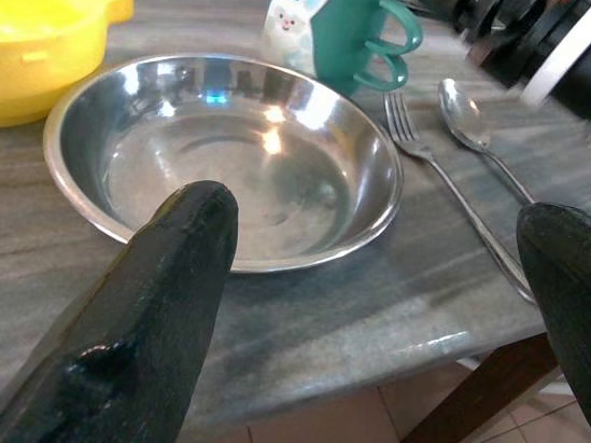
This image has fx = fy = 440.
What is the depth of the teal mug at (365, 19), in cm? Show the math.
True size: about 9.3 cm
Endpoints: (270, 5), (420, 28)
Size in pixels = sqrt((420 - 270)^2 + (28 - 5)^2) = 152 px
Depth = focal length * true size / size in pixels = 440 * 9.3 / 152 = 26.9 cm
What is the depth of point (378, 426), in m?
0.860
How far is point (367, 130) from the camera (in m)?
0.253
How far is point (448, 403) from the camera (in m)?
0.704
